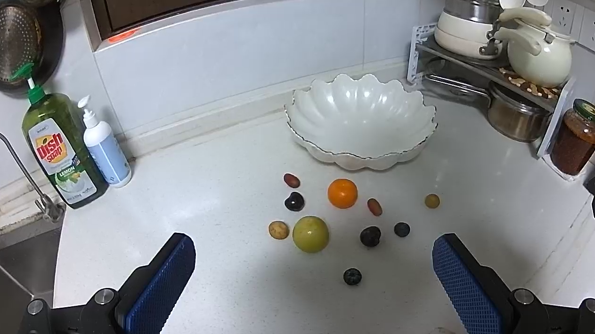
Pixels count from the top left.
the green-yellow round fruit depth: 35.4 cm
width across the green-yellow round fruit: 4.7 cm
farther of the dish soap bottle and the white scalloped bowl: the white scalloped bowl
